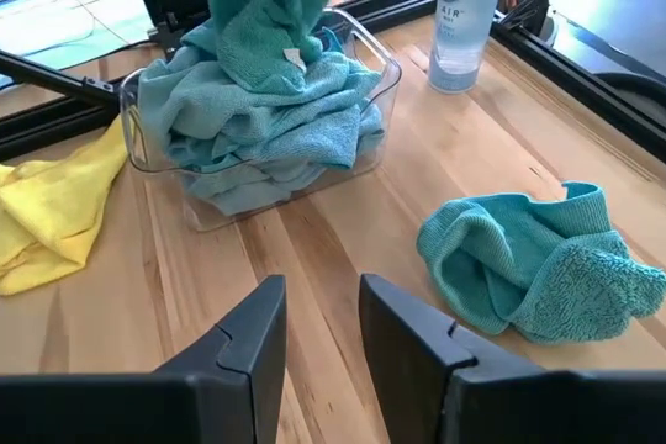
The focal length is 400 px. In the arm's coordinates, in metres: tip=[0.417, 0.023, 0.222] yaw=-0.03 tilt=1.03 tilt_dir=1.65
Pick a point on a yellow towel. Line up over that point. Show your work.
Yellow towel: pixel (26, 211)
Going straight down, the gripper lands at: (358, 442)
Offset right in the picture ≈ -0.333 m
Offset up in the picture ≈ 0.220 m
Picture right, in the arm's axes = (cos(yaw), sin(yaw)) = (cos(-0.03), sin(-0.03)) = (1.000, -0.030)
Picture up, in the arm's axes = (-sin(yaw), cos(yaw)) = (0.030, 1.000)
Move = offset right × picture right + offset up × picture up = -0.333 × (1.000, -0.030) + 0.220 × (0.030, 1.000) = (-0.326, 0.230) m
Target = tip + move = (0.417, 0.023) + (-0.326, 0.230) = (0.091, 0.253) m
Length of the move = √((-0.326)² + 0.230²) = 0.399 m
Lined up already (within 0.02 m)? 0.399 ≥ 0.02, so no
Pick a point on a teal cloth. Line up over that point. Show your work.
Teal cloth: pixel (533, 269)
Going straight down, the gripper lands at: (358, 442)
Offset right in the picture ≈ 0.137 m
Offset up in the picture ≈ 0.100 m
Picture right, in the arm's axes = (cos(yaw), sin(yaw)) = (cos(-0.03), sin(-0.03)) = (1.000, -0.030)
Picture up, in the arm's axes = (-sin(yaw), cos(yaw)) = (0.030, 1.000)
Move = offset right × picture right + offset up × picture up = 0.137 × (1.000, -0.030) + 0.100 × (0.030, 1.000) = (0.140, 0.096) m
Target = tip + move = (0.417, 0.023) + (0.140, 0.096) = (0.557, 0.119) m
Length of the move = √(0.140² + 0.096²) = 0.170 m
Lined up already (within 0.02 m)? 0.170 ≥ 0.02, so no
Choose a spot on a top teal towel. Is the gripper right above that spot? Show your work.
Top teal towel: pixel (259, 28)
Going straight down, the gripper lands at: (358, 442)
Offset right in the picture ≈ -0.048 m
Offset up in the picture ≈ 0.280 m
Picture right, in the arm's axes = (cos(yaw), sin(yaw)) = (cos(-0.03), sin(-0.03)) = (1.000, -0.030)
Picture up, in the arm's axes = (-sin(yaw), cos(yaw)) = (0.030, 1.000)
Move = offset right × picture right + offset up × picture up = -0.048 × (1.000, -0.030) + 0.280 × (0.030, 1.000) = (-0.040, 0.281) m
Target = tip + move = (0.417, 0.023) + (-0.040, 0.281) = (0.377, 0.304) m
Length of the move = √((-0.040)² + 0.281²) = 0.284 m
Lined up (within 0.02 m)? 0.284 ≥ 0.02, so no
